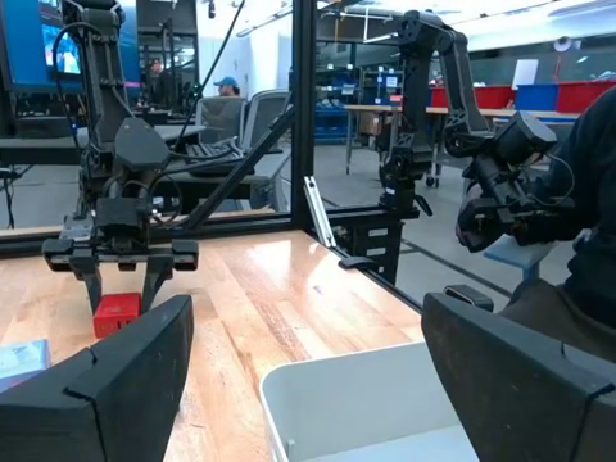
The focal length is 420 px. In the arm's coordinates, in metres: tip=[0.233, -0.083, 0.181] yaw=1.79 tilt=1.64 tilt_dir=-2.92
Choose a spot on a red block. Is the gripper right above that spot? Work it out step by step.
Red block: at (117, 312)
Where the gripper would land: below the picture
Offset right in the picture ≈ -0.176 m
Offset up in the picture ≈ 0.317 m
Picture right, in the arm's axes = (cos(yaw), sin(yaw)) = (cos(1.79), sin(1.79)) = (-0.217, 0.976)
Picture up, in the arm's axes = (-sin(yaw), cos(yaw)) = (-0.976, -0.217)
Move = offset right · picture right + offset up · picture up = -0.176 · (-0.217, 0.976) + 0.317 · (-0.976, -0.217) = (-0.271, -0.241) m
New position = tip + move = (0.233, -0.083) + (-0.271, -0.241) = (-0.038, -0.324) m
Length of the move = √((-0.271)² + (-0.241)²) = 0.363 m
Lined up (within 0.02 m)? 0.363 ≥ 0.02, so no
